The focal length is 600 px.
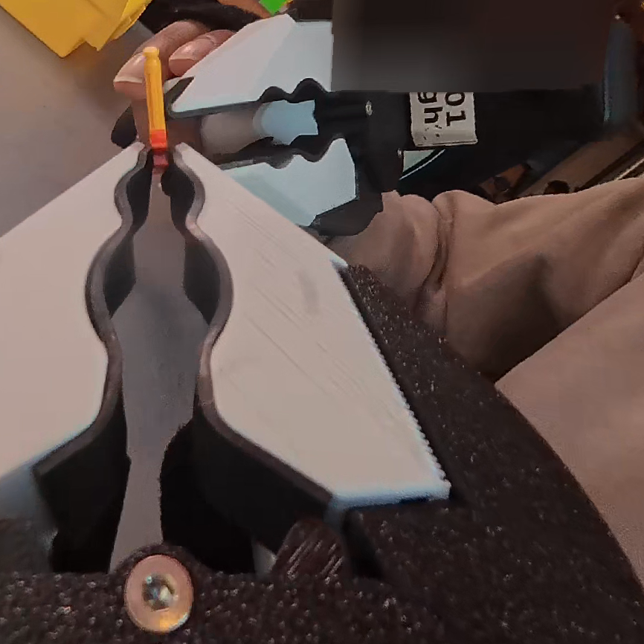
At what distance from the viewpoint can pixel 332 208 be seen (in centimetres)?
21.8

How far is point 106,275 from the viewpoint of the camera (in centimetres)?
9.1

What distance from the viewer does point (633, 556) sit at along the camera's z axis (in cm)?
28.3

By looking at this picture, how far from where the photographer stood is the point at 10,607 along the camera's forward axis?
5.1 centimetres

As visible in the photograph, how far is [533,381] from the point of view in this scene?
0.376 metres

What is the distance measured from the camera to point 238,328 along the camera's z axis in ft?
0.281

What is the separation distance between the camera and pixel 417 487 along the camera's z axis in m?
0.074

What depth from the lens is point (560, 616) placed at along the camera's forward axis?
0.221 feet

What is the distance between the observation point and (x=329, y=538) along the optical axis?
6.7 cm
